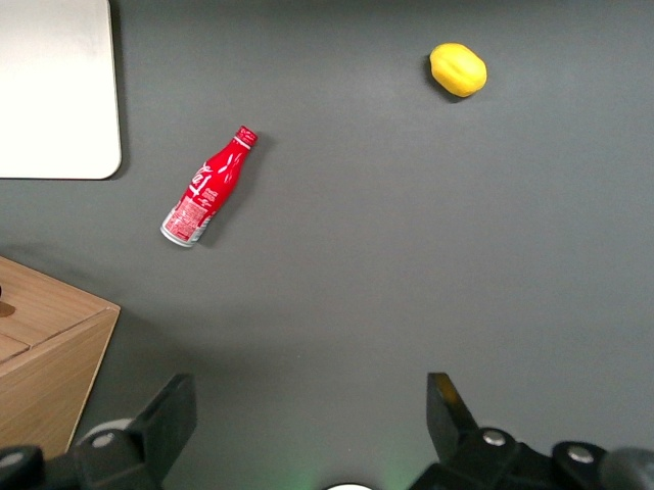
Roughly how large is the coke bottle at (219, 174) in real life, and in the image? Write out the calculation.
Physical size ≈ 18.9 cm
Endpoints: (172, 241), (251, 130)
Apparent size = √((251 - 172)² + (241 - 130)²) = 136 px
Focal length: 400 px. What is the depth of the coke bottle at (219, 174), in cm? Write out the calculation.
Depth = focal length × physical size / apparent size = 400 × 18.9 / 136 = 55.6 cm
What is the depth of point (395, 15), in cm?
55.0
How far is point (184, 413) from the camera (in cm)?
13.1
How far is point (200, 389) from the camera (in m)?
0.629
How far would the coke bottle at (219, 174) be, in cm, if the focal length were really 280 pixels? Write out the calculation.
Depth = focal length × physical size / apparent size = 280 × 18.9 / 136 = 38.9 cm
